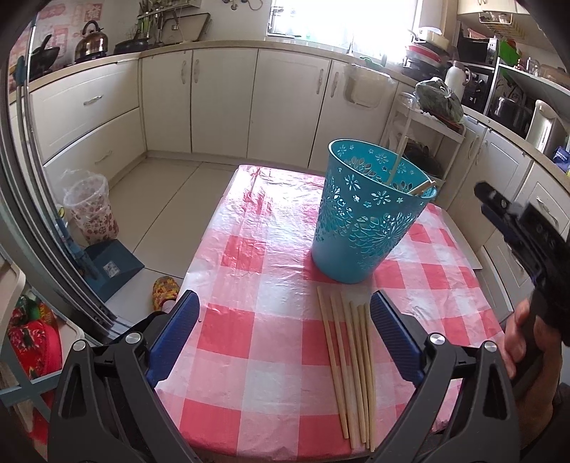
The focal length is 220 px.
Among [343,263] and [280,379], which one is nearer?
[280,379]

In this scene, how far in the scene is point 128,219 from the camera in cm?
87.5

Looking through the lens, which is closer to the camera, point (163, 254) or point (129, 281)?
point (129, 281)

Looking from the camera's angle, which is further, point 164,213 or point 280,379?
point 164,213

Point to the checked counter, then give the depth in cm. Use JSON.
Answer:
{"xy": [257, 363], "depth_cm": 19.2}

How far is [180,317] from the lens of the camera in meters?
0.09

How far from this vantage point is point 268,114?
106.9 cm

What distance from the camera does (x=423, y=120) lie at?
0.73 meters

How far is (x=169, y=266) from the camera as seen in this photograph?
0.74 metres

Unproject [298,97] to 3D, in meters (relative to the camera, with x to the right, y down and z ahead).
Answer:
(0.079, -0.697, 0.984)

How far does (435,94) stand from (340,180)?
3.105ft

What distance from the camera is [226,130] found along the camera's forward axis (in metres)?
1.15

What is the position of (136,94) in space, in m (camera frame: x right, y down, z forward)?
(-0.904, -0.847, 0.926)

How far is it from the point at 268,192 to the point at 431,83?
96.1 cm

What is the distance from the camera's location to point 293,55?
82.8 centimetres

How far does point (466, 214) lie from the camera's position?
0.78 m

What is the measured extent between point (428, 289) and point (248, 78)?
117.2 cm

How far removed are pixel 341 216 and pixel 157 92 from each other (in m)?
1.37

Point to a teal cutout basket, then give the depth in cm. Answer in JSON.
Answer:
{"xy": [371, 214], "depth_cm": 20.0}
